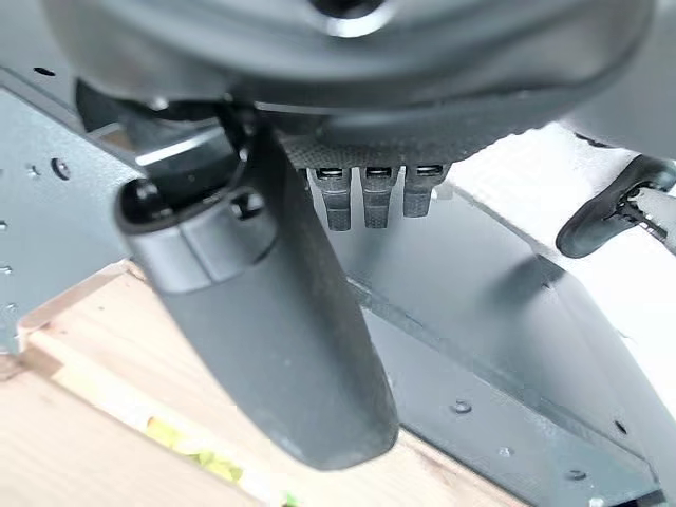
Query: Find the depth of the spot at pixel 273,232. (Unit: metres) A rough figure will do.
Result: about 0.06 metres
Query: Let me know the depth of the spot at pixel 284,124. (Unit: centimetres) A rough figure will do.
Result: about 6 centimetres
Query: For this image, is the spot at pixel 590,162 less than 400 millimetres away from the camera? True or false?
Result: false
